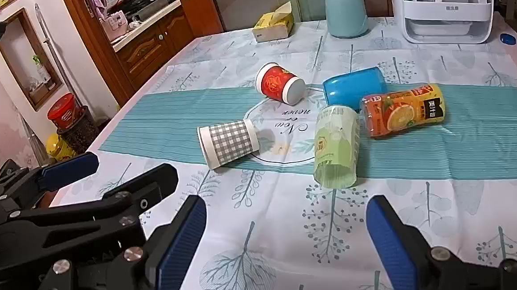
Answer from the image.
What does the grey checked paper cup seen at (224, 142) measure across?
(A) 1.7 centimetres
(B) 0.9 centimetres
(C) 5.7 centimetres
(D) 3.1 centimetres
C
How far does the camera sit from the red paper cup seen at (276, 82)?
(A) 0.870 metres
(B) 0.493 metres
B
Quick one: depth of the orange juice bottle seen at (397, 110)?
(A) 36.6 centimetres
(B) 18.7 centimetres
A
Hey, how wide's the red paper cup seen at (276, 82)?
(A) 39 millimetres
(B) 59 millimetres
B
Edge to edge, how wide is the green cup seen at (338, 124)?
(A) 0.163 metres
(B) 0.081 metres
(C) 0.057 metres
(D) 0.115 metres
C
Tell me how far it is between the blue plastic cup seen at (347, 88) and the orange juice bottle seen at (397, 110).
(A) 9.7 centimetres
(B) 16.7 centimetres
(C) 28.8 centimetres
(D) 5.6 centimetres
A
